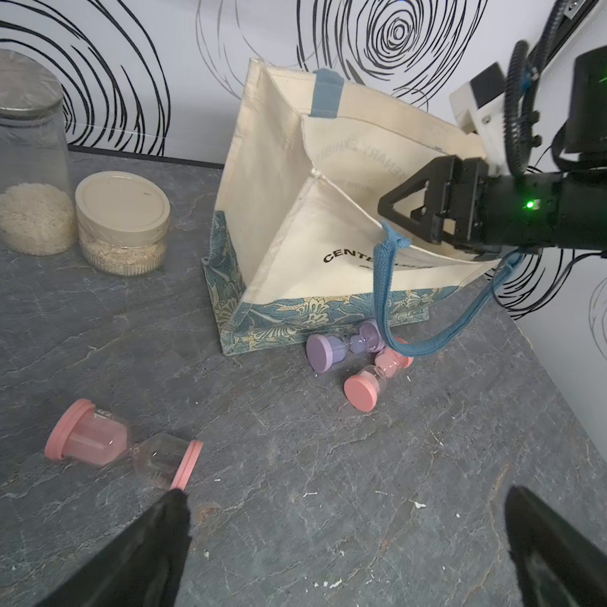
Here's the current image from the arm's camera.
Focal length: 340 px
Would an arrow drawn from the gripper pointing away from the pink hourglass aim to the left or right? right
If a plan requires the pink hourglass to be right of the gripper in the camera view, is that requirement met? no
